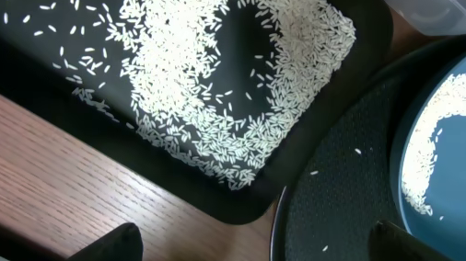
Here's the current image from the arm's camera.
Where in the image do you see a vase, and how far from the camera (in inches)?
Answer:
Vase not found
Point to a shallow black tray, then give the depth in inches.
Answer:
(235,62), 9.2 inches
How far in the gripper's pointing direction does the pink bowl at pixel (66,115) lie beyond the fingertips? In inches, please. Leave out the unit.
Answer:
No pink bowl in this image
